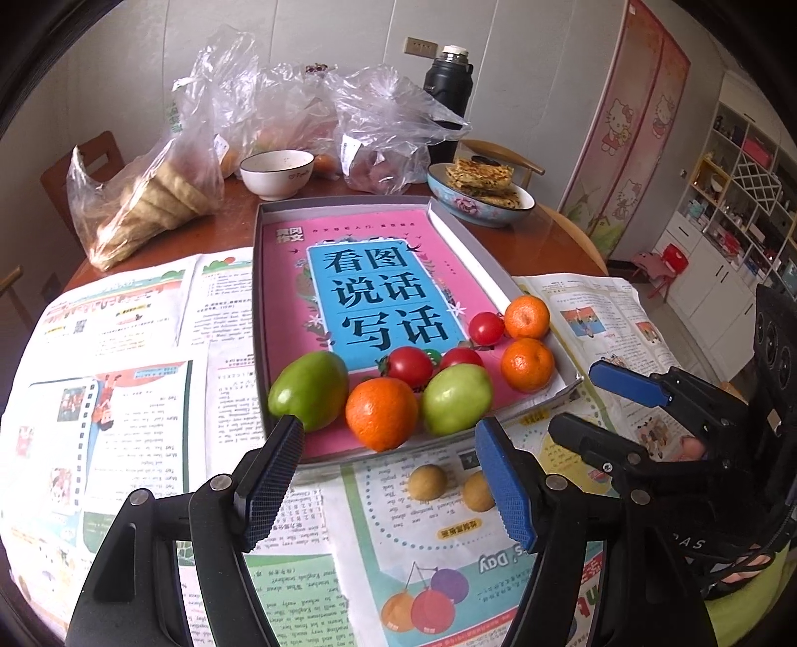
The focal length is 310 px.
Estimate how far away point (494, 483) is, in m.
0.090
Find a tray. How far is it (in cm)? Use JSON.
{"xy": [430, 274], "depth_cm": 30.8}
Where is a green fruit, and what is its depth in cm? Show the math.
Pixel: (311, 389)
Edge pixels: (281, 372), (344, 405)
Span in the image = sqrt((344 - 281)^2 + (405 - 372)^2) = 71 px
True span: about 4.0 cm
Distance = focal length * true span / span in the image = 310 * 4.0 / 71 = 17.5 cm
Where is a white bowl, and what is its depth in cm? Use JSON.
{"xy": [272, 176], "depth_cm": 35.1}
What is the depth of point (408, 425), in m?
0.165
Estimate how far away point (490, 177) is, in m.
0.408
